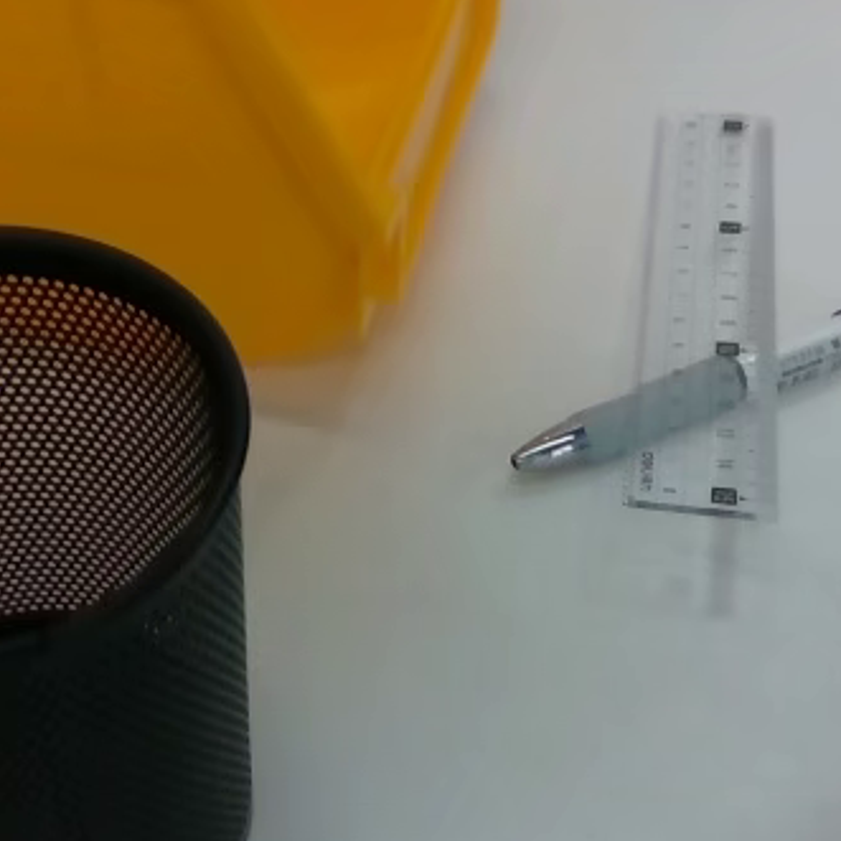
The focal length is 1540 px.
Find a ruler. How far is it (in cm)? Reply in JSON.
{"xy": [705, 397], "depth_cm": 33.9}
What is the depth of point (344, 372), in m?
0.36
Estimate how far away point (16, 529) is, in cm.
28.3
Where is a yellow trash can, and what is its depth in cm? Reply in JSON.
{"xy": [237, 110], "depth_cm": 29.4}
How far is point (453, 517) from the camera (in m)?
0.33
